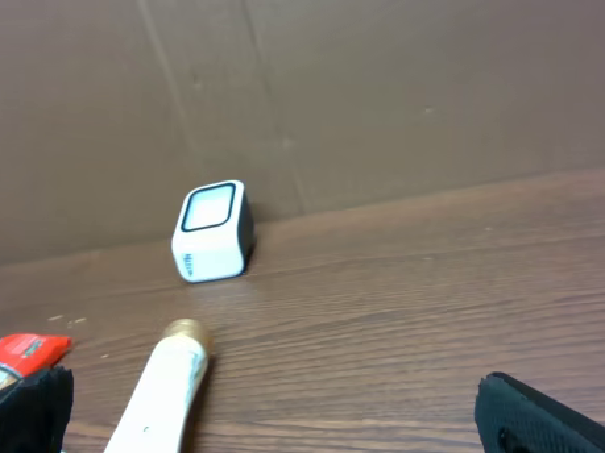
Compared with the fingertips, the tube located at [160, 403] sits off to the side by 8.7 cm to the left.
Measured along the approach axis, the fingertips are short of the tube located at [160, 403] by 16.6 cm.
